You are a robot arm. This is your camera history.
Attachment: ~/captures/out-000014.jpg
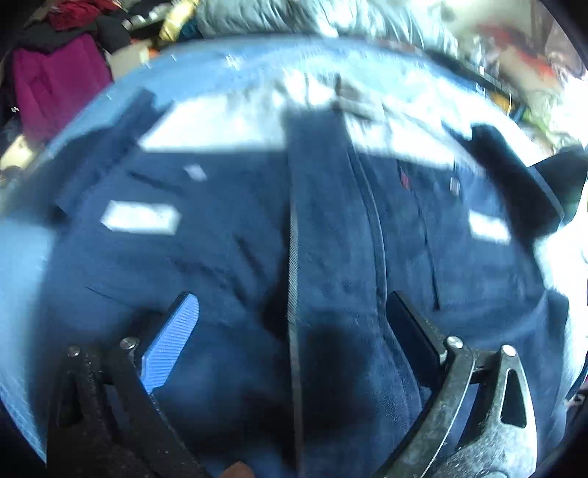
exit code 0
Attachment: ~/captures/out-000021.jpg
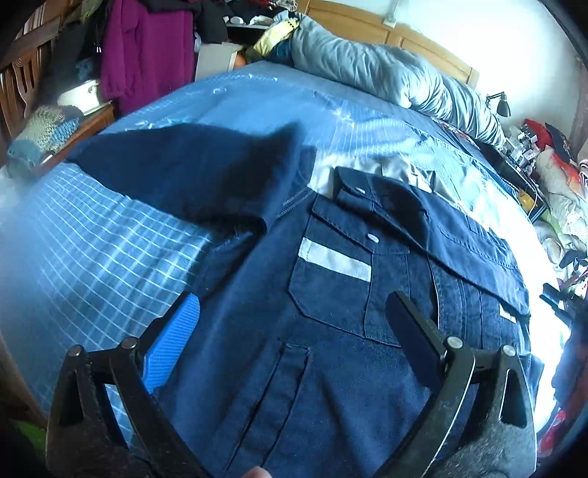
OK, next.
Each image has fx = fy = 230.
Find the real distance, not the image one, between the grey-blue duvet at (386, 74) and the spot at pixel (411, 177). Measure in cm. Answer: 67.5 cm
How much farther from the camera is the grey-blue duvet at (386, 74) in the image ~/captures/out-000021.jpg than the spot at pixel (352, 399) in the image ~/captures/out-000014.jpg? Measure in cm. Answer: 57.6 cm
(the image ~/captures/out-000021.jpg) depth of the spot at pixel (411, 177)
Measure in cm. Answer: 34.9 cm
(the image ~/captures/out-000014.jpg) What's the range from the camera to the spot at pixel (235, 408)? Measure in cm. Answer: 9.0 cm
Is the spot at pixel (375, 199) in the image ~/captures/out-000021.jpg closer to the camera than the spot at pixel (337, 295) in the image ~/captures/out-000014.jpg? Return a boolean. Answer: false
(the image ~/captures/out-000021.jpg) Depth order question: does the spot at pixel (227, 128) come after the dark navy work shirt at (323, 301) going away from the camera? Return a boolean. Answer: true
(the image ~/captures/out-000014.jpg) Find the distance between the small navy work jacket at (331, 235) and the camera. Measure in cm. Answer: 14.0 cm
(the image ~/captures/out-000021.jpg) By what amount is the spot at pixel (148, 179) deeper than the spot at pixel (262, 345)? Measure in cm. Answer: 7.6 cm
